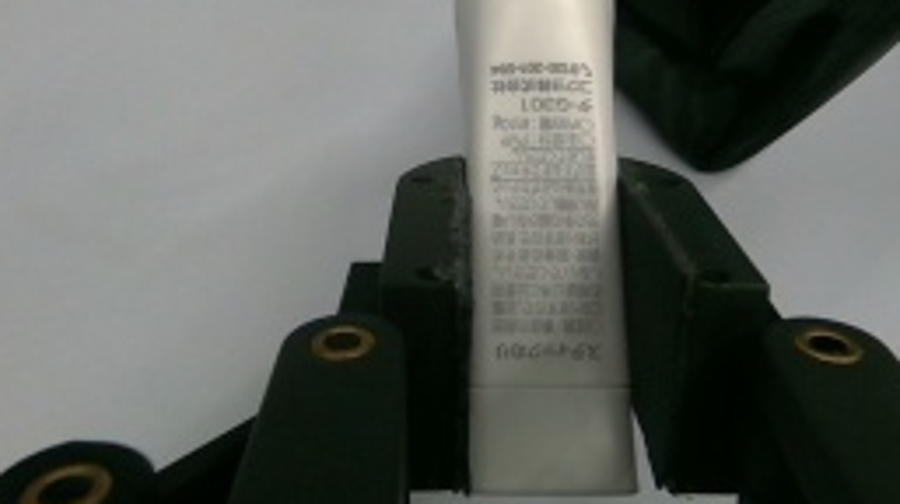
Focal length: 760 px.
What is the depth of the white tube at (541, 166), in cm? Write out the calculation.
Actual span: about 1.8 cm
Opposite edges: (469, 169), (613, 164)
Apparent span = sqrt((613 - 469)^2 + (169 - 164)^2) = 144 px
Distance from the camera = focal length * actual span / apparent span = 760 * 1.8 / 144 = 9.5 cm
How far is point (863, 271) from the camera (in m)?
0.175
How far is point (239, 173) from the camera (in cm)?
18.0
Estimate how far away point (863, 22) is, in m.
0.144
